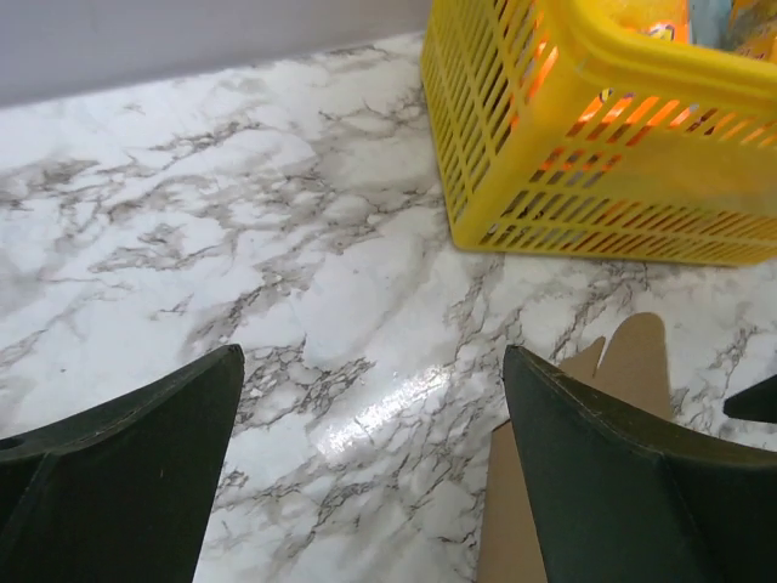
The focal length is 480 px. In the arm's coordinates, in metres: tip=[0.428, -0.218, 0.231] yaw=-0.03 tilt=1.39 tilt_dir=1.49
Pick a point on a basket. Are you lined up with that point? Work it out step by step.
Basket: at (664, 176)
Where the gripper would land if it went straight down: (303, 468)
Error right in the picture: about 0.230 m
Error up in the picture: about 0.186 m
Picture right, in the arm's axes = (cos(yaw), sin(yaw)) = (cos(-0.03), sin(-0.03)) = (1.000, -0.030)
Picture up, in the arm's axes = (-sin(yaw), cos(yaw)) = (0.030, 1.000)
Move = error right * picture right + error up * picture up = 0.230 * (1.000, -0.030) + 0.186 * (0.030, 1.000) = (0.236, 0.179) m
Goal = tip + move = (0.428, -0.218) + (0.236, 0.179) = (0.664, -0.039) m
Distance to move = sqrt(0.236^2 + 0.179^2) = 0.296 m
Lined up (within 0.02 m)? 0.296 >= 0.02, so no
